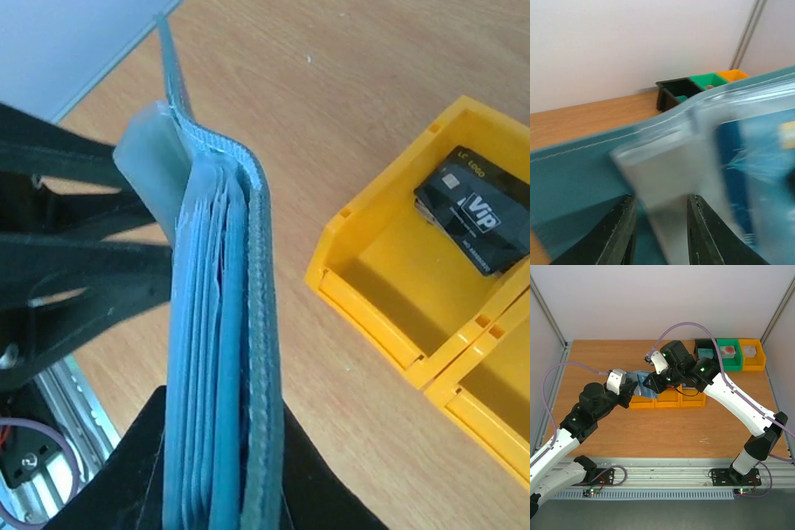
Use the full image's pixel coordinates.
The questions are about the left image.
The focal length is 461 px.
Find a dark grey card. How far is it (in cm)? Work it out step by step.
Pixel: (489, 209)
Edges: (454, 241), (517, 178)
Size in the image = √((517 - 454)² + (241 - 178)²) = 89 px
Real size ≈ 6.6 cm
Depth = focal length × real size / size in the image = 461 × 6.6 / 89 = 34.2 cm
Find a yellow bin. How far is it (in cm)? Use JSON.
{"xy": [366, 285], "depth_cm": 38.6}
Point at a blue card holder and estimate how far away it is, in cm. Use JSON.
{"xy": [227, 273], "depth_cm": 6.9}
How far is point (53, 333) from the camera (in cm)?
13.9
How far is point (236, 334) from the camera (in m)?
0.065
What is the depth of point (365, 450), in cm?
35.1
